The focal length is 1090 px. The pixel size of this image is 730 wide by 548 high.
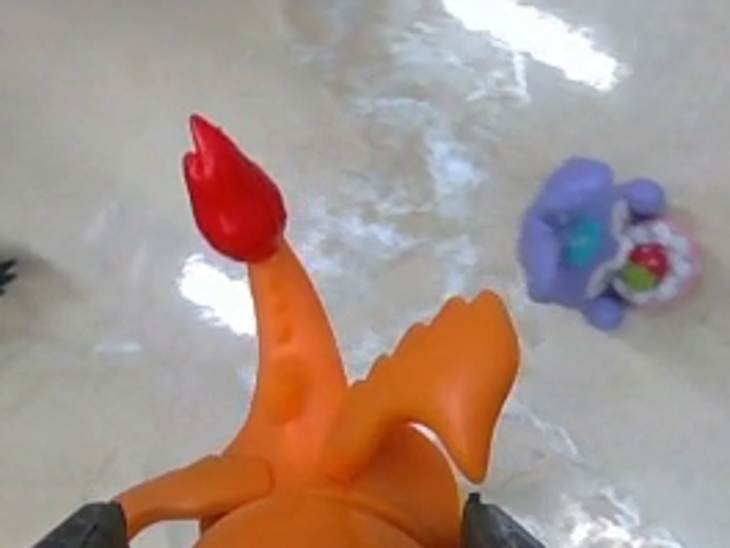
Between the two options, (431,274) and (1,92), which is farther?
(1,92)

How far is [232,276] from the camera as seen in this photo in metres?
0.405

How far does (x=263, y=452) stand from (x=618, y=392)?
0.215 metres

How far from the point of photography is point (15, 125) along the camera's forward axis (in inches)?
17.64

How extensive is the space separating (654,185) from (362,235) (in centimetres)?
10.5

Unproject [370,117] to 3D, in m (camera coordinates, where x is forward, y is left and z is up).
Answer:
(0.385, -0.001, 0.054)

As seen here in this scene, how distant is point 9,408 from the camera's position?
0.446m

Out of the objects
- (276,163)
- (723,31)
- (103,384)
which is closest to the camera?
(723,31)

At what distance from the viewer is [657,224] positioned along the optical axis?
0.324m

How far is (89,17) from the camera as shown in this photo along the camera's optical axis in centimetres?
43.4

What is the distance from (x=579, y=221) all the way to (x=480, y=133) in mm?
86

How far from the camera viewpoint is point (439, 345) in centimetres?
13.9

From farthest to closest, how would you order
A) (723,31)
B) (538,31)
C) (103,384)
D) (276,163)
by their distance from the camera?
1. (103,384)
2. (276,163)
3. (538,31)
4. (723,31)

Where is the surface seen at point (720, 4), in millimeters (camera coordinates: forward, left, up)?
(341, -107, 81)

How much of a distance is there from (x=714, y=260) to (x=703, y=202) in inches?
0.71

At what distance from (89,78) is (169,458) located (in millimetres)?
154

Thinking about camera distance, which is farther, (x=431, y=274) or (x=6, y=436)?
(x=6, y=436)

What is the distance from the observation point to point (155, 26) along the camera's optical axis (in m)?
0.422

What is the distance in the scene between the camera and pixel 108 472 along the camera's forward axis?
0.425m

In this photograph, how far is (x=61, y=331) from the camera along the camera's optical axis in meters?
0.436

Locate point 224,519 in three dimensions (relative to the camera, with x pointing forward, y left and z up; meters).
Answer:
(0.138, 0.018, -0.032)

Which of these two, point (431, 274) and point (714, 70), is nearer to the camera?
point (714, 70)

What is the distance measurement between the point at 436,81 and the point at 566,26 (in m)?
0.046
